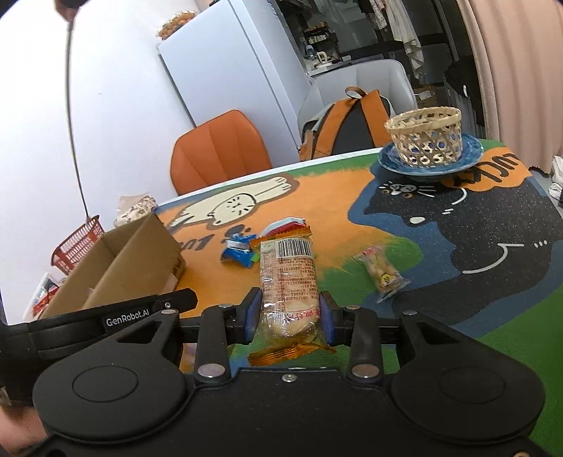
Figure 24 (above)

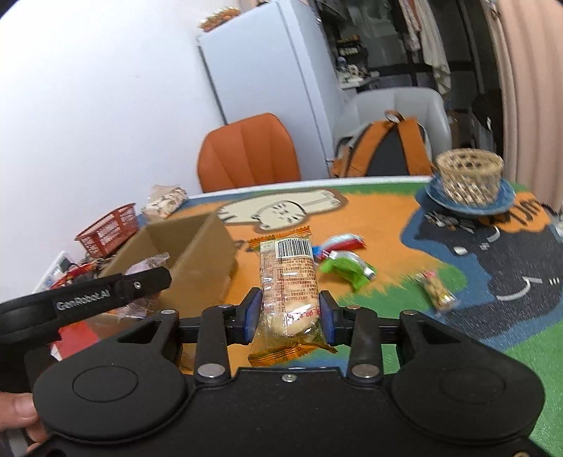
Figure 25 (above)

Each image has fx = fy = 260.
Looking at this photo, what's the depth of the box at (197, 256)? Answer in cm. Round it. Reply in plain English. Along the camera's viewing axis, the box at (197, 256) is 30 cm out.
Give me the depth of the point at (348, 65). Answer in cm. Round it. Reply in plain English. The point at (348, 65) is at a depth of 194 cm.
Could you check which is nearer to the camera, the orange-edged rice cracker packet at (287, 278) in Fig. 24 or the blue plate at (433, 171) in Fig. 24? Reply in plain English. Depth-wise, of the orange-edged rice cracker packet at (287, 278) in Fig. 24 and the blue plate at (433, 171) in Fig. 24, the nearer is the orange-edged rice cracker packet.
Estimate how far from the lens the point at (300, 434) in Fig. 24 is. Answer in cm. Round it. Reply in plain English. From the lens, the point at (300, 434) in Fig. 24 is about 4 cm away.
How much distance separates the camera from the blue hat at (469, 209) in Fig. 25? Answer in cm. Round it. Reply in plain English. From the look of it, the blue hat at (469, 209) in Fig. 25 is 32 cm from the camera.
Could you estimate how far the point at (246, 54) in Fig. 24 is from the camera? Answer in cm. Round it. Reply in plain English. The depth of the point at (246, 54) in Fig. 24 is 96 cm.
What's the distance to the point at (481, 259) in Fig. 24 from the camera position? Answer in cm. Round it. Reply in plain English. The camera is separated from the point at (481, 259) in Fig. 24 by 19 cm.
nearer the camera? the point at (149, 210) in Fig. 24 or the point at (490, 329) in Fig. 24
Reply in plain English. Of the point at (149, 210) in Fig. 24 and the point at (490, 329) in Fig. 24, the one in front from the camera's view is the point at (490, 329) in Fig. 24.
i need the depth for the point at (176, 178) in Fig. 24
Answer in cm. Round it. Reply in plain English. Measured from the camera, the point at (176, 178) in Fig. 24 is 114 cm away.
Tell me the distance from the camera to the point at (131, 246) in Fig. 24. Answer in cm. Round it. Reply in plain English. The estimated depth of the point at (131, 246) in Fig. 24 from the camera is 28 cm.
